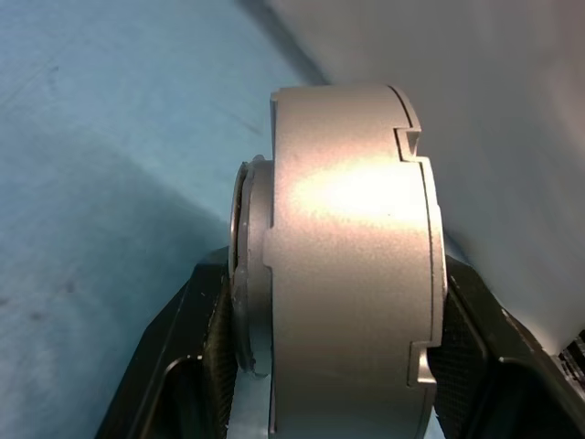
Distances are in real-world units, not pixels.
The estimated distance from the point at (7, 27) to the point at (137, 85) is 4.9 cm.
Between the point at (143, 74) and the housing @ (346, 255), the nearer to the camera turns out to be the housing @ (346, 255).
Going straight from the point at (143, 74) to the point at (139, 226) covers 8.8 cm.
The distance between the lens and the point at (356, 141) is 7.6 cm.
